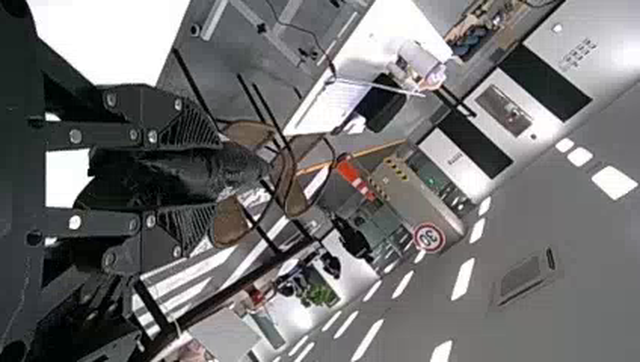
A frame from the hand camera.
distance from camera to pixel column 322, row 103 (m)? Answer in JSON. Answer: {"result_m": 1.176}
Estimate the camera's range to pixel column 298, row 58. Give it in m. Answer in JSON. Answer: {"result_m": 1.178}
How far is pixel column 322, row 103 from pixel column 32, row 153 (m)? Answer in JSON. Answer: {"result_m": 1.129}
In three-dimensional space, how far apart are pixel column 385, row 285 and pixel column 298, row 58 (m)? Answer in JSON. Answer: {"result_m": 8.533}
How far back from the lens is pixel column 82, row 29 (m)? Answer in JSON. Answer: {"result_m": 0.393}
